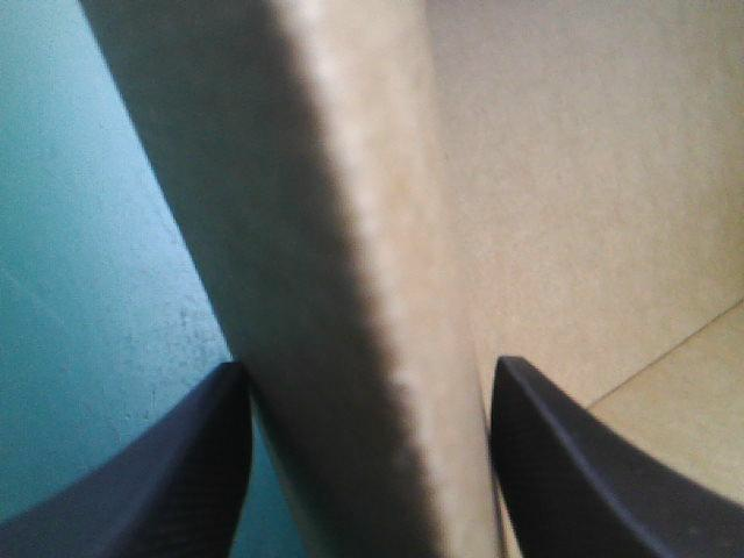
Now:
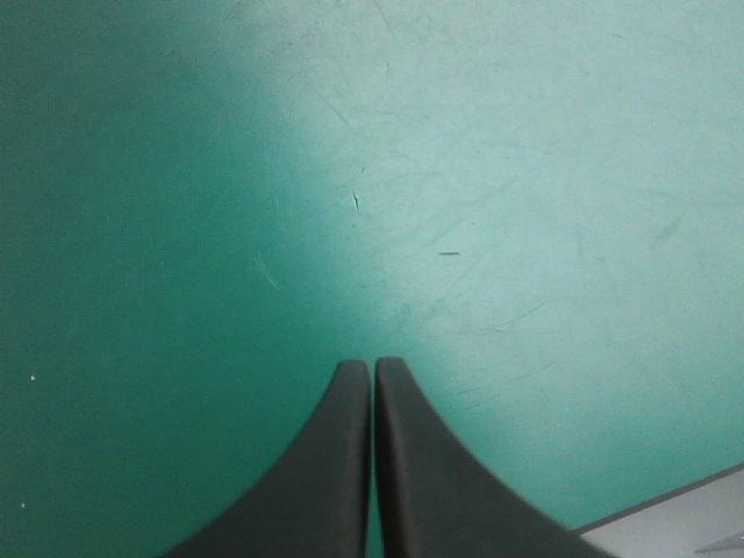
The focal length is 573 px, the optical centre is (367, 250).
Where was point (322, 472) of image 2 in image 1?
on the gripper
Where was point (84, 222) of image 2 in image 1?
out of view
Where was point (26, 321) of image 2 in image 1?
out of view
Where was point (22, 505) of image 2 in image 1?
out of view
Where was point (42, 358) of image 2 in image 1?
out of view
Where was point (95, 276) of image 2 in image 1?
out of view
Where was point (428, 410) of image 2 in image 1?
on the gripper
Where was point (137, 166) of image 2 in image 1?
out of view
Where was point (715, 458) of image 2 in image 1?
out of view
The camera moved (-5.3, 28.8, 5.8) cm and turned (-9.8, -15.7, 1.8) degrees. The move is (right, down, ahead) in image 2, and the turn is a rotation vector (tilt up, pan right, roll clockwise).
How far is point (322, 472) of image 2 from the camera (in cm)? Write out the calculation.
Match in image 1: it moves with the camera, so can't triangulate
Depth by eye ≈ 7.6 cm
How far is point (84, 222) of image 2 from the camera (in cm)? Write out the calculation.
Match in image 1: out of view, so can't triangulate
Depth by eye ≈ 27.0 cm
